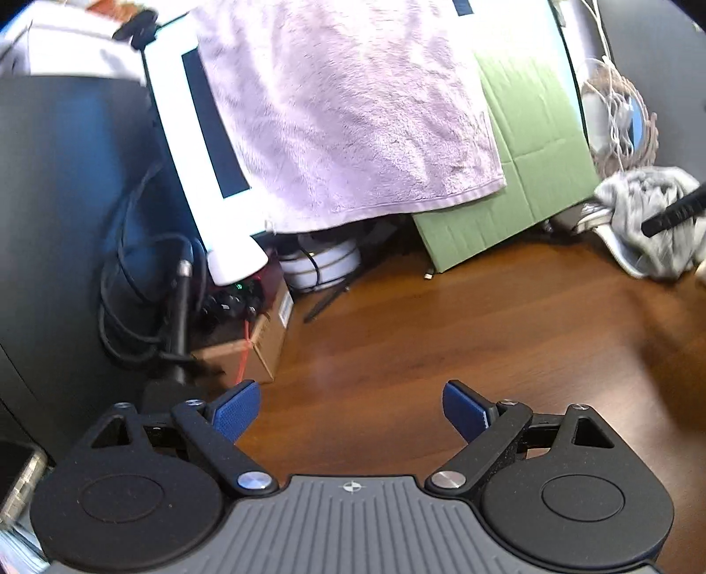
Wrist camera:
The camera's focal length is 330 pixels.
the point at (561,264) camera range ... 349 mm
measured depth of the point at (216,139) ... 341 mm
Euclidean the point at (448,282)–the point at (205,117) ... 367 mm
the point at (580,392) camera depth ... 199 mm
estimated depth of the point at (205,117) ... 327 mm
